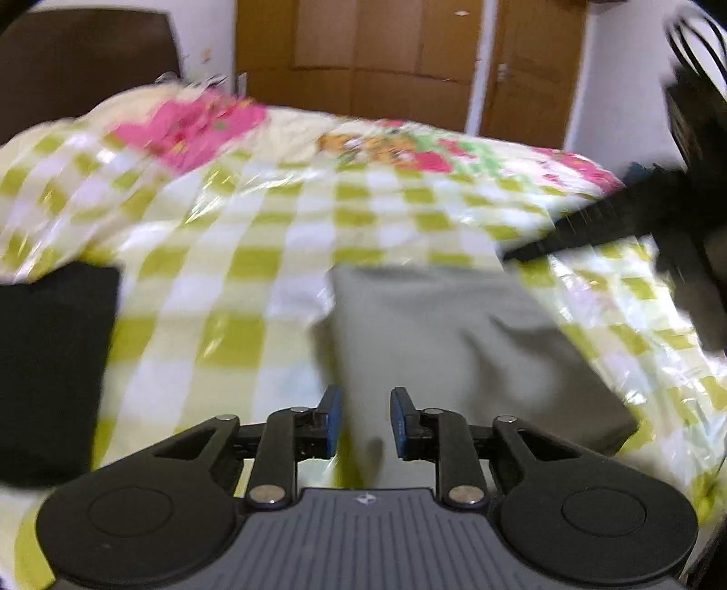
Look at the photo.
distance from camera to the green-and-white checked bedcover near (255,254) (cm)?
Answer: 37.0 cm
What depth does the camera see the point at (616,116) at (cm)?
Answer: 186.5 cm
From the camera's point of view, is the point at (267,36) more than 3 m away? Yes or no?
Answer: no
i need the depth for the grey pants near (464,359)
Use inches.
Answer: 8.8 in
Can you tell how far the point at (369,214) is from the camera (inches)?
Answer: 18.6 in
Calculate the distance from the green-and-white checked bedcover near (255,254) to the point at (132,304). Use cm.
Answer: 15.1 cm
